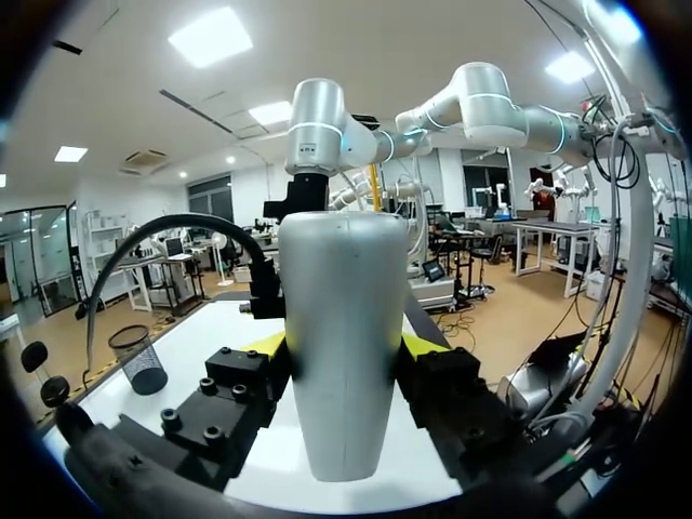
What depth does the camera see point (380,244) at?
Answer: Approximately 0.08 metres
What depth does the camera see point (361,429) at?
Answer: Approximately 0.09 metres
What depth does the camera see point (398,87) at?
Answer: Approximately 2.37 metres
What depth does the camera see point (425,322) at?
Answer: Approximately 0.45 metres
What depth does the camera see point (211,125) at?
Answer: Approximately 2.63 metres
